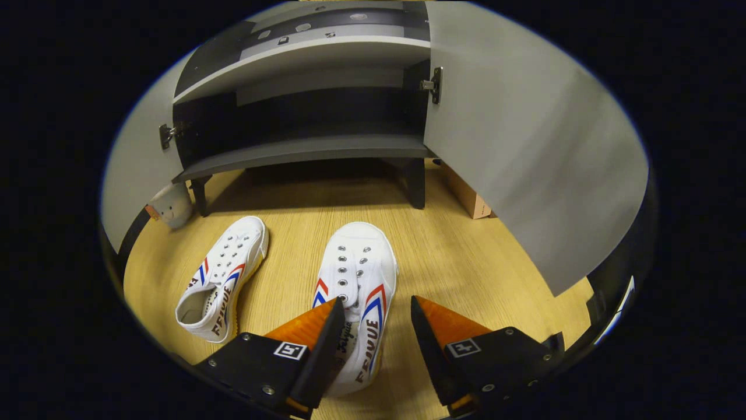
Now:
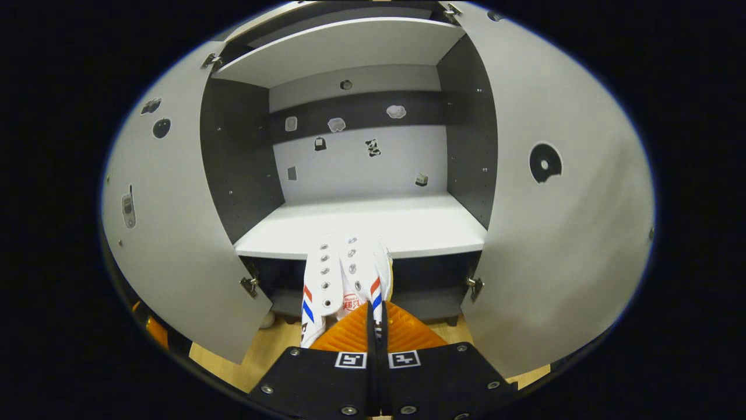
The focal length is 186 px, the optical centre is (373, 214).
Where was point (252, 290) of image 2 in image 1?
[166, 140]
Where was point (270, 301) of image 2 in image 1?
[182, 171]
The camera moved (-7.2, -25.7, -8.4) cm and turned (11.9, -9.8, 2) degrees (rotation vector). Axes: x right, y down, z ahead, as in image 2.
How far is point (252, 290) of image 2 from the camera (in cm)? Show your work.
Match in image 1: (166, 140)
Lens distortion: too large to triangulate
Depth by eye ~ 28.4 cm
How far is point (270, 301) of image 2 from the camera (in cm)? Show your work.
Match in image 1: (182, 171)
Lens distortion: too large to triangulate
Depth by eye ~ 33.6 cm
